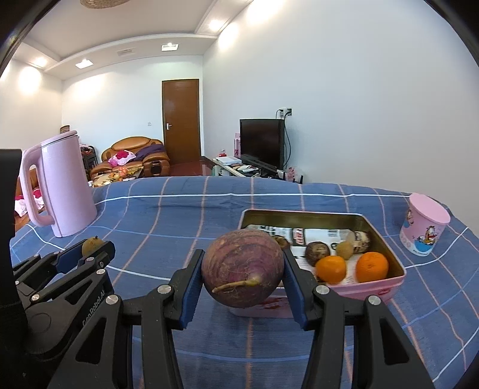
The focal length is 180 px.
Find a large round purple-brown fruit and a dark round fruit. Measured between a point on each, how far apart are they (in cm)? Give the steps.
Large round purple-brown fruit: at (242, 268), depth ~ 8.4 cm
Dark round fruit: at (316, 253), depth ~ 22.0 cm
Offset across the image ~ 10.2 cm
Depth offset = 22.0 - 8.4 = 13.6 cm
Total distance = sqrt(offset across the image**2 + depth offset**2) = sqrt(10.2**2 + 13.6**2) = 17.0 cm
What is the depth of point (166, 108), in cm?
351.7
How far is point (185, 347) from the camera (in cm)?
12.7
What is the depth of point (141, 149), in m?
3.073
